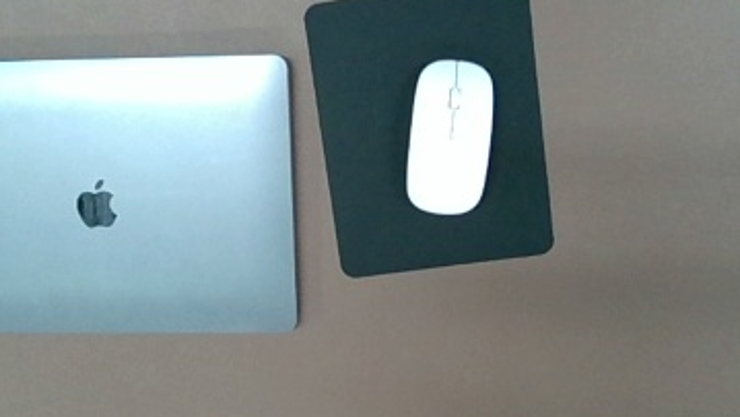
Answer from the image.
If the white mouse were pushed directly away from the silver laptop, would it move to the left or right in the image?
right
Suppose the gripper picks items starting from the bottom of the frame and working up. Which of the silver laptop or the white mouse does it pick first?
the silver laptop
Suppose the silver laptop gets the label 'larger item' and the white mouse gets 'smaller item'. Is that labeling mistaken?
no
Which way could the silver laptop slide in the image and risk hitting the white mouse, left or right?
right
Would a sticker reading 'bigger of the pair' be misplaced if it went on the silver laptop rather than the white mouse?
no
If this image loads line by line from the top down, which of the silver laptop or the white mouse appears on screen first?
the white mouse
